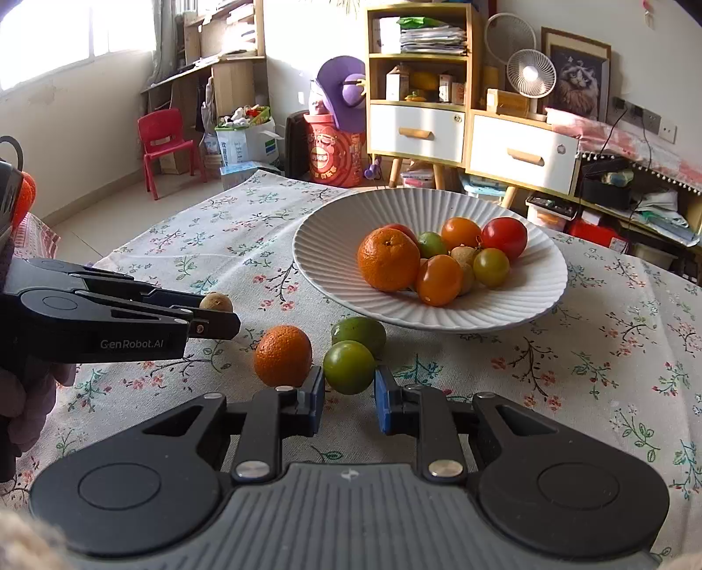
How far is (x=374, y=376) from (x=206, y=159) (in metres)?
1.921

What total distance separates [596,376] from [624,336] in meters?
0.062

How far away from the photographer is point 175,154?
5.929ft

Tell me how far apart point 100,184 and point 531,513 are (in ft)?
8.341

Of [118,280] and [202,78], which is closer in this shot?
[118,280]

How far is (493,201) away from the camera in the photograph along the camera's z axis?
1035 millimetres

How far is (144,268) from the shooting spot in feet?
0.969

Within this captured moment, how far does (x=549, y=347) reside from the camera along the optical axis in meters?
0.187

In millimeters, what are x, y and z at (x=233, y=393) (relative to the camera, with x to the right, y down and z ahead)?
(-67, 56, 178)

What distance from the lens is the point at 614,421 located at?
13.4cm

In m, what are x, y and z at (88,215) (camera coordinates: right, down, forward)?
(-1.567, -0.497, 1.466)

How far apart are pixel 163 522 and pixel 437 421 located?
0.211ft

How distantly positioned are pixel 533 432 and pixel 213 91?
6.022 ft

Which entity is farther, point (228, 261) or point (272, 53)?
point (272, 53)

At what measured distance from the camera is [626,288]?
0.232m

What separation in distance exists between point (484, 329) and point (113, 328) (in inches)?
6.53

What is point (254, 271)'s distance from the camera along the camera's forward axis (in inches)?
10.70

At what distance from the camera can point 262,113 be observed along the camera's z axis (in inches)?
55.12

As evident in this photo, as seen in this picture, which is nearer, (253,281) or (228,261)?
(253,281)

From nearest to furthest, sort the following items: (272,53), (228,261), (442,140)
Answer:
1. (228,261)
2. (442,140)
3. (272,53)

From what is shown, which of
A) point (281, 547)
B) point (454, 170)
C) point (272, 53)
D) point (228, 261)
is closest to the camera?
point (281, 547)

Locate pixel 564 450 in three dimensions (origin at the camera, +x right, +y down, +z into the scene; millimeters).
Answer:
(47, 33, 54)

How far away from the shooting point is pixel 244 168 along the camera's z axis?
4.433 feet
